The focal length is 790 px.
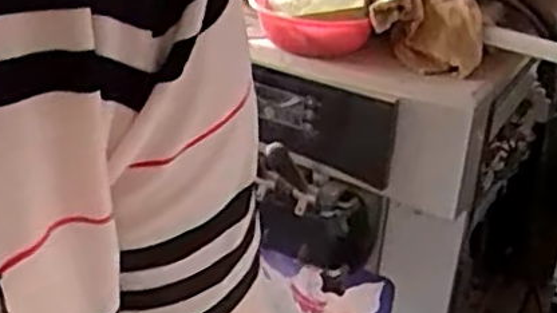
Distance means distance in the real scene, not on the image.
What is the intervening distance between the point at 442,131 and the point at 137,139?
2.530 feet

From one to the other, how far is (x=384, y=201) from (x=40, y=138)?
0.892 meters

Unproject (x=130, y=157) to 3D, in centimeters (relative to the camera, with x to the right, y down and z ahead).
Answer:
(-4.6, 0.0, 25.5)

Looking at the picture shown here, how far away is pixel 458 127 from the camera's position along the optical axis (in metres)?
0.965

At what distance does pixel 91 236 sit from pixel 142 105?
0.044 metres

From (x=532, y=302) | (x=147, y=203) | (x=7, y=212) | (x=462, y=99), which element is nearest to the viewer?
(x=7, y=212)

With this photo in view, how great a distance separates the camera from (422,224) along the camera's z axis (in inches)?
44.23

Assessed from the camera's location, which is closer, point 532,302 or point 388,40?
point 388,40

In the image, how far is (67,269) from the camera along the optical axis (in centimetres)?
25.4

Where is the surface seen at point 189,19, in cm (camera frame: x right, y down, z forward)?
(-2.7, -4.1, 24.1)

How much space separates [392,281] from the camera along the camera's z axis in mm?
1188

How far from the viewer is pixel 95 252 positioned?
258 mm

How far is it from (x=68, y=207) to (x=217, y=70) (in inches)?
2.50

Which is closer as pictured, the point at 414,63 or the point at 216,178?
the point at 216,178

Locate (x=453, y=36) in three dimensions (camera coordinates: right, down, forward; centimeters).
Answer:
(22.3, -15.3, 99.7)

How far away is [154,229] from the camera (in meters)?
0.286

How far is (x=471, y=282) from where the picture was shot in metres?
1.644

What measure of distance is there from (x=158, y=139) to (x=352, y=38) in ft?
2.610

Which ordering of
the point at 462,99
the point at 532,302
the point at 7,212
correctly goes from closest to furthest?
the point at 7,212 → the point at 462,99 → the point at 532,302

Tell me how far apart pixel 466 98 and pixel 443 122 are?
0.046m

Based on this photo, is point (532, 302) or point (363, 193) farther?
point (532, 302)

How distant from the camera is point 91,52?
22.6 cm

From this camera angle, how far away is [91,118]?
9.14 inches
